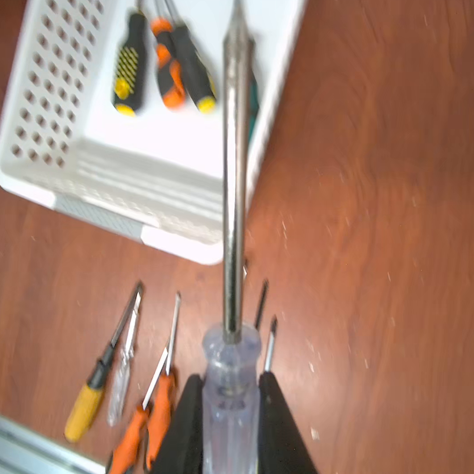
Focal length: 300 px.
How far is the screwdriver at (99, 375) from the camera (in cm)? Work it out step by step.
True span: about 16.6 cm
Endpoints: (70, 441), (142, 284)
Apparent span = sqrt((142 - 70)^2 + (441 - 284)^2) = 173 px
Depth = focal length * true span / apparent span = 300 * 16.6 / 173 = 28.8 cm
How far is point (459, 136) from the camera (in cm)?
25.0
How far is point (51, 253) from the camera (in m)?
0.332
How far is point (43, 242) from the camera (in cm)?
33.4
